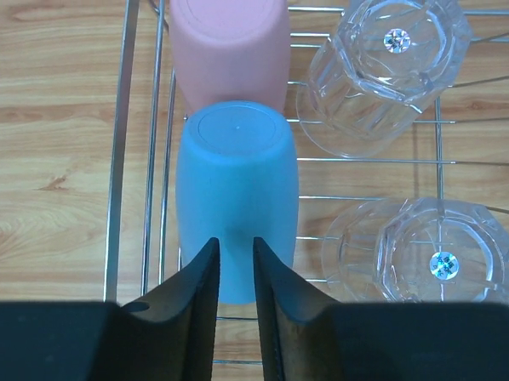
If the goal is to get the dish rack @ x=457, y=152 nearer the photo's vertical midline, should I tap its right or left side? Right.
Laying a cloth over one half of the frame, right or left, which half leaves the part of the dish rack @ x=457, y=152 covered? Right.
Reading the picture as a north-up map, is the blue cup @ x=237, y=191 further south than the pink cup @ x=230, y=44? Yes.
